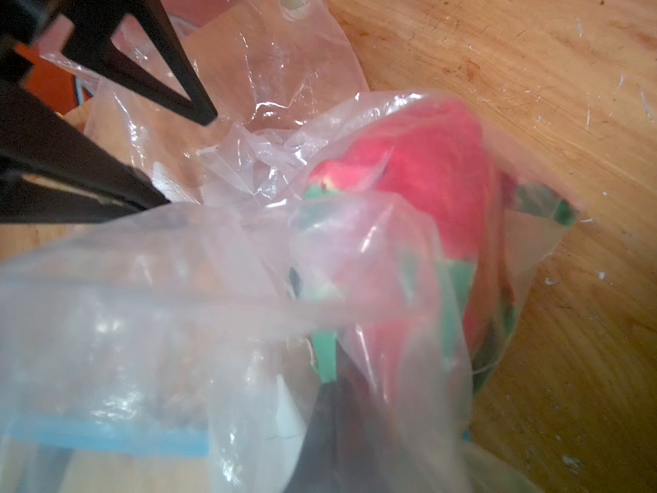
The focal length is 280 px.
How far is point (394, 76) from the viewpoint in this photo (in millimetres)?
247

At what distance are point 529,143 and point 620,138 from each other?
56 mm

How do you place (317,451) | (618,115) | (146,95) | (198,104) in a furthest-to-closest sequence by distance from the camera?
1. (618,115)
2. (198,104)
3. (146,95)
4. (317,451)

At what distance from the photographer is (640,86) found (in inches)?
7.62

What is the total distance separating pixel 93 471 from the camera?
0.555 feet

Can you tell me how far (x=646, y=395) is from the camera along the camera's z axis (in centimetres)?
13.0

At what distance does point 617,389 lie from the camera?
13.3 centimetres

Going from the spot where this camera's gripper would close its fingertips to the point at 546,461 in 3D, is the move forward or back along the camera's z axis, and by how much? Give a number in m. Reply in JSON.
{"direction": "forward", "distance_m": 0.033}

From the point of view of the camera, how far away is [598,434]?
12.8 centimetres

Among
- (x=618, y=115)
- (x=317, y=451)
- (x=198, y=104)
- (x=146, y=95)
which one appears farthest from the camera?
(x=618, y=115)

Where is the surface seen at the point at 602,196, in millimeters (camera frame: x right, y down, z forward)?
(175, -29, 169)

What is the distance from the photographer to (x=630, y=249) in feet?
0.509

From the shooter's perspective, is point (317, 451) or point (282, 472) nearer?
point (317, 451)

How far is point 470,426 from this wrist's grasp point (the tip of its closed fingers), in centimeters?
9.0

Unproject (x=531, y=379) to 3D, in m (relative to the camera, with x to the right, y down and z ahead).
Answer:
(0.106, 0.065, 0.142)

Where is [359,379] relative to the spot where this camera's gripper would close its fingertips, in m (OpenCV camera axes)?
(0.013, 0.016, 0.050)

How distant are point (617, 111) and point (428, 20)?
179 millimetres

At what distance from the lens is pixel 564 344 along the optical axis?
14.5cm

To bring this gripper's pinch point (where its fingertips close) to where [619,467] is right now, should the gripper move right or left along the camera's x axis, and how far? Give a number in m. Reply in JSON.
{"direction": "right", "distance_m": 0.129}

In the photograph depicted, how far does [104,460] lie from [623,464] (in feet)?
0.891

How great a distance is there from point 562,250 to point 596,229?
25 mm

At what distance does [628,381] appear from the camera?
133mm

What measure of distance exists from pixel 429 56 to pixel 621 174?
0.563 feet

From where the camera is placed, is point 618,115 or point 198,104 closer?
point 198,104

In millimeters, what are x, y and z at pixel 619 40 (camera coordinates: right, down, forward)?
(237, -156, 213)

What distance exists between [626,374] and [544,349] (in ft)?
0.118

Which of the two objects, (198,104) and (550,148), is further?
(550,148)
